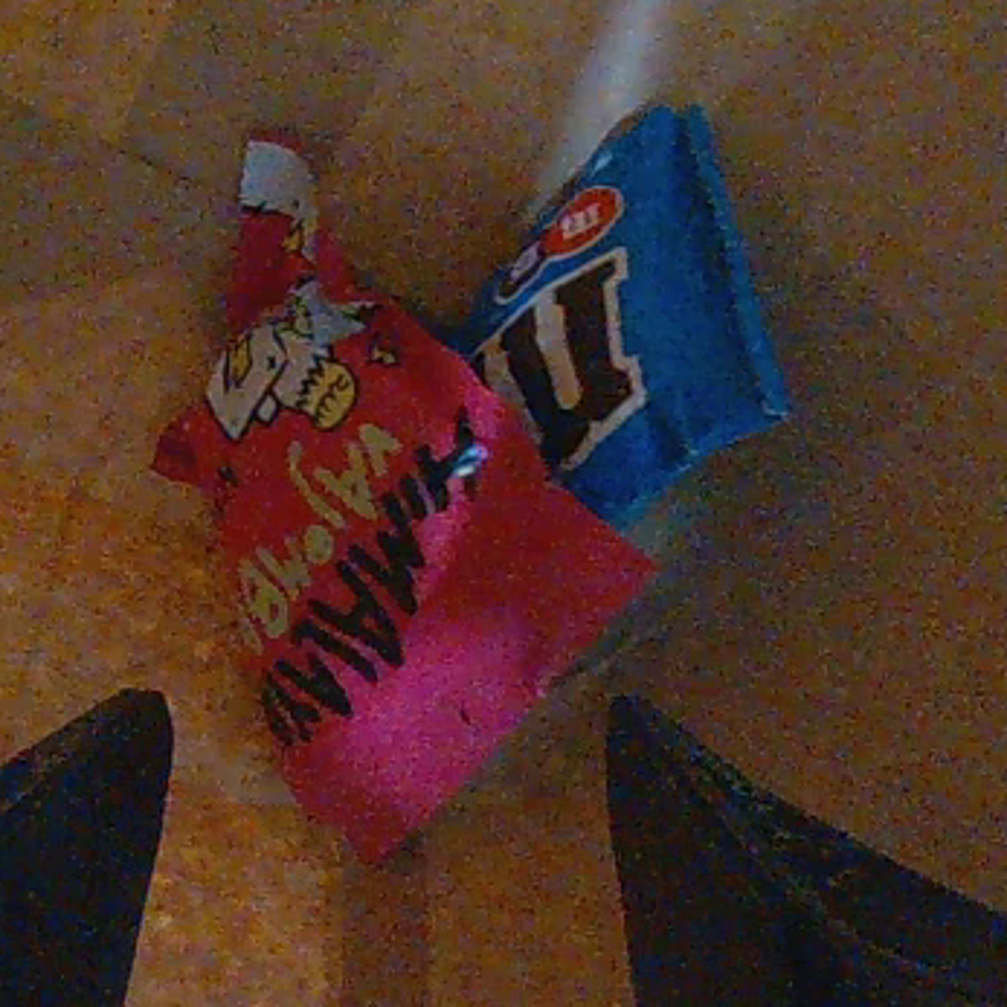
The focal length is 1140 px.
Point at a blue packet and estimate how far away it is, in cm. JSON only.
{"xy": [619, 332], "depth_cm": 14.3}
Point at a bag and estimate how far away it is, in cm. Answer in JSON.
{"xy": [419, 573], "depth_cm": 16.1}
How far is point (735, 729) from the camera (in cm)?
16.9
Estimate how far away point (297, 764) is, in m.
0.190
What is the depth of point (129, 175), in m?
0.172
